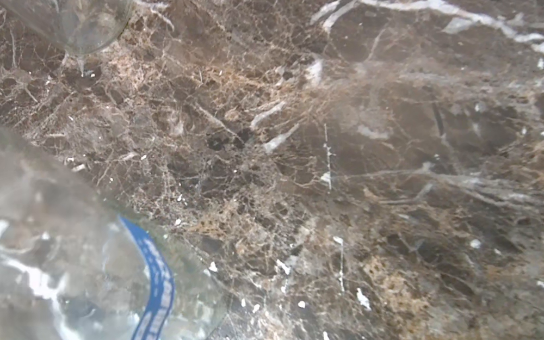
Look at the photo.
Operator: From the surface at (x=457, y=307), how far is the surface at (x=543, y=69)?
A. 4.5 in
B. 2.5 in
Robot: A.
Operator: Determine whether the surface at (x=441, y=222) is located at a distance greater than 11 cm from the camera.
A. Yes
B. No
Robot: A.
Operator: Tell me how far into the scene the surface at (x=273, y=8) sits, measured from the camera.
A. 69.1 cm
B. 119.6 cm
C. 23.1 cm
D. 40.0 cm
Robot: C.
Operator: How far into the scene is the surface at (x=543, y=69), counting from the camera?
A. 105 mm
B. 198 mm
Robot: B.
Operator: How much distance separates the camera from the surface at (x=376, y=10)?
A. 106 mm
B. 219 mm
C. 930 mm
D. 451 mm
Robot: B.
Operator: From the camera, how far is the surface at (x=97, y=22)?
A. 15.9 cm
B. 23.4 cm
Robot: B.
